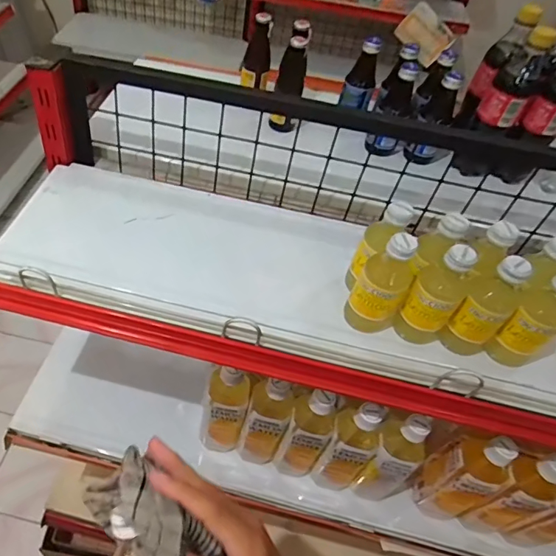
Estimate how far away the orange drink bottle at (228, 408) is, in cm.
69.8
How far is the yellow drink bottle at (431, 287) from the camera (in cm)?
52.0
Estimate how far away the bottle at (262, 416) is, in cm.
69.6
